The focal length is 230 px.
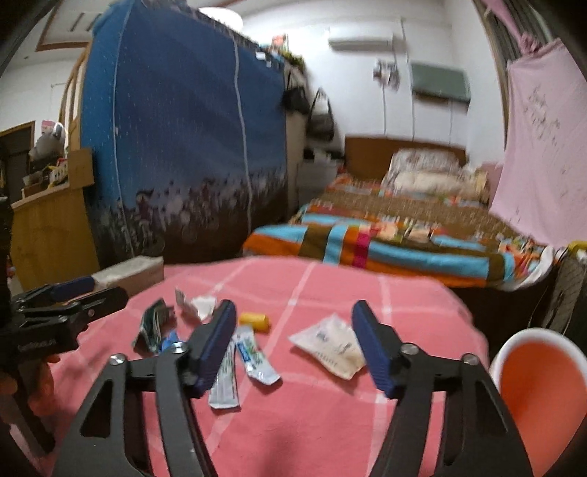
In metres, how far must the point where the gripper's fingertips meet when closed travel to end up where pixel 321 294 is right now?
0.136

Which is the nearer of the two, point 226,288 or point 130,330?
point 130,330

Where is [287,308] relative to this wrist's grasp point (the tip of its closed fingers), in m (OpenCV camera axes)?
(-0.005, 0.034, 0.114)

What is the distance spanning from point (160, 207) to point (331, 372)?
875 millimetres

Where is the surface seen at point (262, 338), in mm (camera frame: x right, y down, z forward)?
(-27, 89, 200)

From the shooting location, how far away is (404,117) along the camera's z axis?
1975 millimetres

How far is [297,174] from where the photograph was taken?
2202mm

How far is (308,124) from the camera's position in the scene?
231.4 cm

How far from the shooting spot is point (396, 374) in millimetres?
63

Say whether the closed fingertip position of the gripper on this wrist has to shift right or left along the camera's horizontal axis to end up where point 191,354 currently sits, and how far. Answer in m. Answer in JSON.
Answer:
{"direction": "left", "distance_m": 0.037}

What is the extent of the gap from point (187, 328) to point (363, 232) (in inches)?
22.33

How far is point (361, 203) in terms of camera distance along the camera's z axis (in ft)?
4.366

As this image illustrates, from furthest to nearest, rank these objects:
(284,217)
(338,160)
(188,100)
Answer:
(338,160) → (284,217) → (188,100)

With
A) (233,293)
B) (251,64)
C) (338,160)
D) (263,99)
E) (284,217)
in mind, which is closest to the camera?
(233,293)

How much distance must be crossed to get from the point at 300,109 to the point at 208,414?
2151 millimetres

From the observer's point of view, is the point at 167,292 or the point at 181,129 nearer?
the point at 167,292

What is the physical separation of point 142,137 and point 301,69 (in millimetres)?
2363

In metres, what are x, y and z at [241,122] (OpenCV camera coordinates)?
(-0.291, -0.725, 1.169)

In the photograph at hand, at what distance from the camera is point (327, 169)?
2.103 m

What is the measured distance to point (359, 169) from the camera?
7.530ft

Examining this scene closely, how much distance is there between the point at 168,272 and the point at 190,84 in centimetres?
91.9

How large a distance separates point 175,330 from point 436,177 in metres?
2.061

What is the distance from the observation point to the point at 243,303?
25.5 centimetres

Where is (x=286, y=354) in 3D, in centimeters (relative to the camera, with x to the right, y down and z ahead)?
(-0.4, 9.4, 17.9)

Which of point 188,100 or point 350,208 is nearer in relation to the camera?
point 188,100

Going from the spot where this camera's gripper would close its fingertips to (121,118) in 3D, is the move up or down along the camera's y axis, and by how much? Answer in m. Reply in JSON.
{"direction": "up", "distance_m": 0.489}

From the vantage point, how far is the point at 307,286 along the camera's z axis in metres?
0.279
